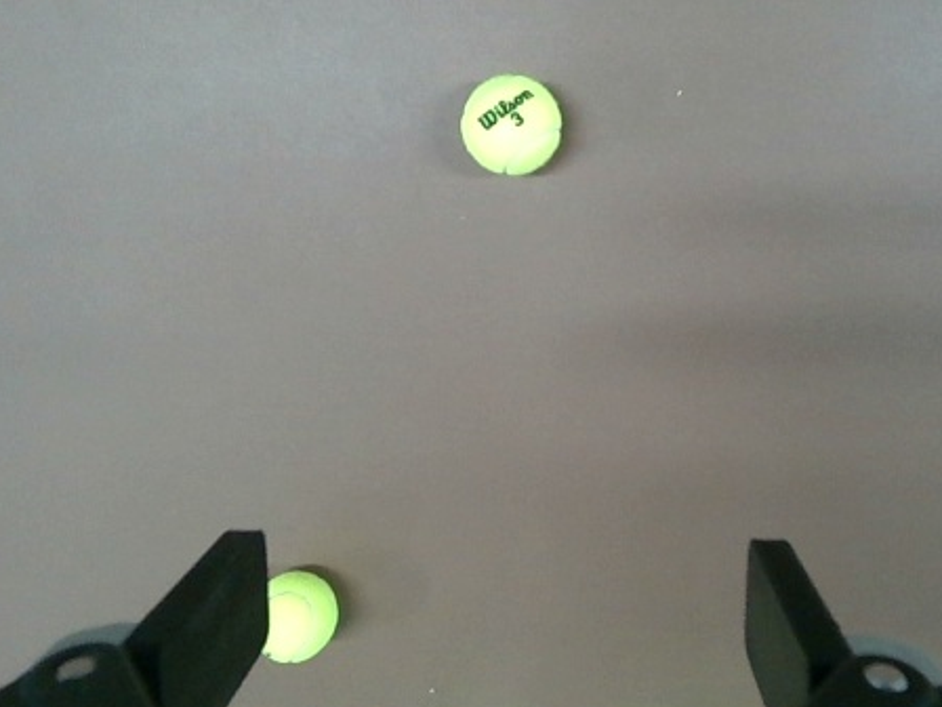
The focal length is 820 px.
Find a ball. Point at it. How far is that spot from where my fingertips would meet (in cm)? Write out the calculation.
Where the fingertips would meet: pixel (508, 584), depth: about 16.4 cm
Ball: pixel (514, 118), depth: about 53.8 cm
Forward = object depth - fingertip depth = 53.8 - 16.4 = 37.4 cm
Right of the fingertips: about -2.0 cm
Down from the fingertips: about -16.6 cm
Distance = sqrt(forward^2 + right^2 + down^2) = sqrt(37.4^2 + (-2.0)^2 + (-16.6)^2) = 41.0 cm
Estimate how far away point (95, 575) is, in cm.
67.4
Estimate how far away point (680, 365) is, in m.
0.631
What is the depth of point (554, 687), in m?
0.685
